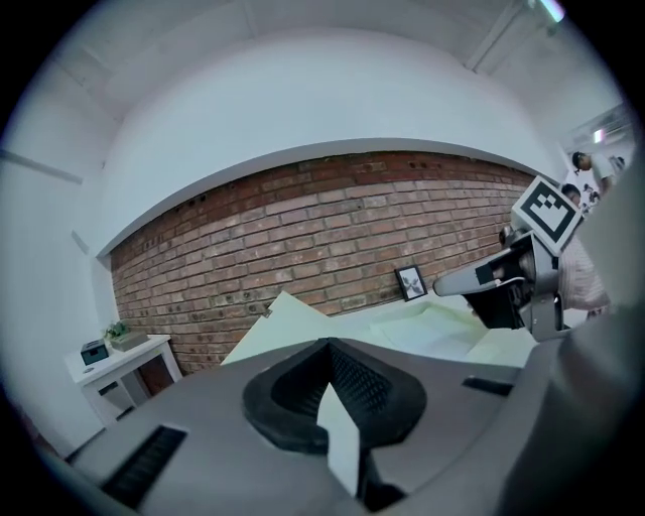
more distant: the spot at pixel x=296, y=124 or the spot at pixel x=424, y=213 ... The spot at pixel x=424, y=213
the spot at pixel x=296, y=124–the spot at pixel x=254, y=301 distance ... 30.2 in
depth of the spot at pixel x=211, y=313 ... 24.0 in
lens-to-spot at pixel x=254, y=301 distance ... 24.3 in
distance camera to the spot at pixel x=234, y=294 ... 24.2 in
the spot at pixel x=462, y=200 z distance from camera ... 25.3 in
